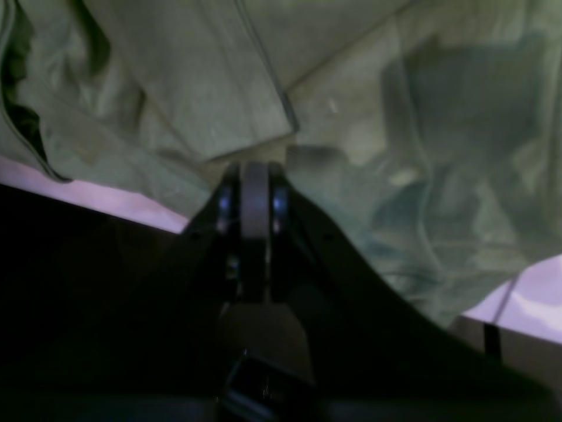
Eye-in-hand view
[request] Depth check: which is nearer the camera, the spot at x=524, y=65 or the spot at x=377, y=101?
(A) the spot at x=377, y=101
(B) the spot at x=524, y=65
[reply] B
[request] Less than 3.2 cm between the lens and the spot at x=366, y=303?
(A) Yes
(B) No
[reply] B
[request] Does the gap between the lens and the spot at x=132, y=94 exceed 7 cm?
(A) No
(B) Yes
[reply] B
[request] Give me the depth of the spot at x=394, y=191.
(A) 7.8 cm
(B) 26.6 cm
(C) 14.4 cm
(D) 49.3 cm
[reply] C
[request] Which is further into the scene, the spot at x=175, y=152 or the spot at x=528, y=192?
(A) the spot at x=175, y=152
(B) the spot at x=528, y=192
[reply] A
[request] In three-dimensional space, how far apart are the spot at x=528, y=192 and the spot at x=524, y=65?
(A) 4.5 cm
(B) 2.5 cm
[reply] A
